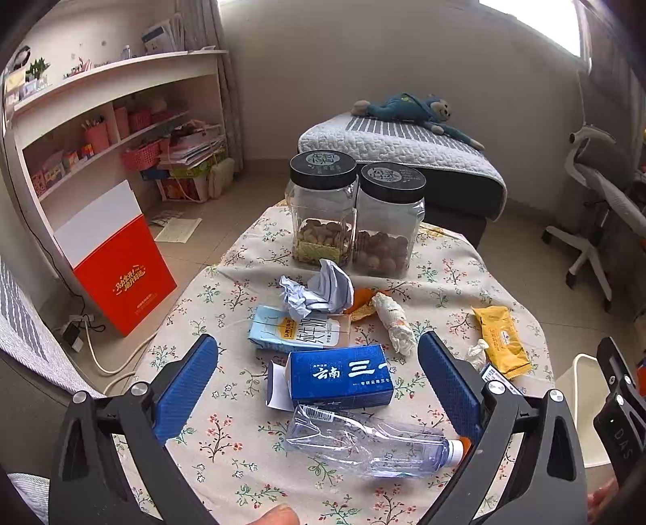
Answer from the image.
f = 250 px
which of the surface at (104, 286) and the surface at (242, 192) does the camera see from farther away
The surface at (242, 192).
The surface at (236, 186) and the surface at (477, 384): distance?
1308 mm.
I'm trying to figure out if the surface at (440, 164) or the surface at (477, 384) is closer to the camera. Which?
The surface at (477, 384).
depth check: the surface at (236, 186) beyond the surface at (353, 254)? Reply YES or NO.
YES.
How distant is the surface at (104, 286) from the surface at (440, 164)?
900 mm.
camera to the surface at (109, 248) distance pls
459 mm.
